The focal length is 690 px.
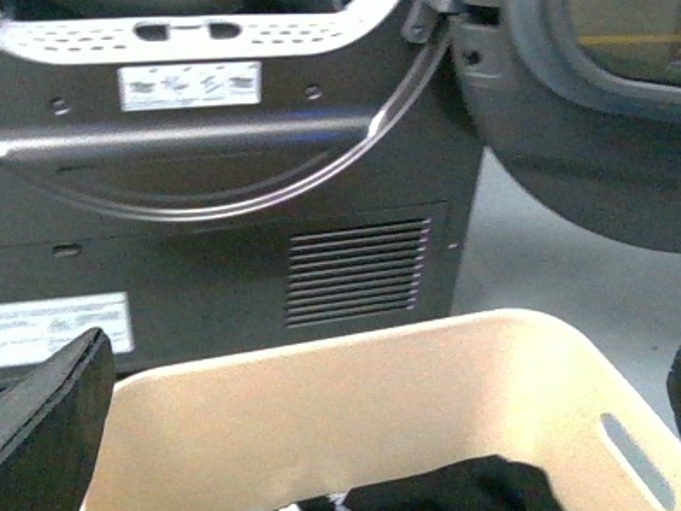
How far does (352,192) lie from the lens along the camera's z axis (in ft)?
2.194

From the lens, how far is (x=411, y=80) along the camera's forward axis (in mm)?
632

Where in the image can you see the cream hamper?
(531, 378)

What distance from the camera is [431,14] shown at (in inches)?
23.26

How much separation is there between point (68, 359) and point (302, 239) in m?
0.599

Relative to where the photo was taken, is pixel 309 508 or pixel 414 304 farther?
pixel 414 304

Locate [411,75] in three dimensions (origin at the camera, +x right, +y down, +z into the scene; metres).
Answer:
(0.065, -0.166, 0.630)

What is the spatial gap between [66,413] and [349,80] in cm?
57.2

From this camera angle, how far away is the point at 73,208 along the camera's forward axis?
0.606 metres

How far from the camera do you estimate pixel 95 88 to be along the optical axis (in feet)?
1.866

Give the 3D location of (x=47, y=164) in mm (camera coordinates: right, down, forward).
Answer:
(-250, -77, 577)

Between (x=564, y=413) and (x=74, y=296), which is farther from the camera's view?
(x=74, y=296)

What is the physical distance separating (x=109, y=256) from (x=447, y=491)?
0.365m

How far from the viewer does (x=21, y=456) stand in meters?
0.074

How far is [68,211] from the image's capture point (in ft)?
1.987

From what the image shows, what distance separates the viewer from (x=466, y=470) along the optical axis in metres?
0.527

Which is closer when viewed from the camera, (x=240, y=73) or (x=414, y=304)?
(x=240, y=73)

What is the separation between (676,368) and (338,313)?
25.81 inches
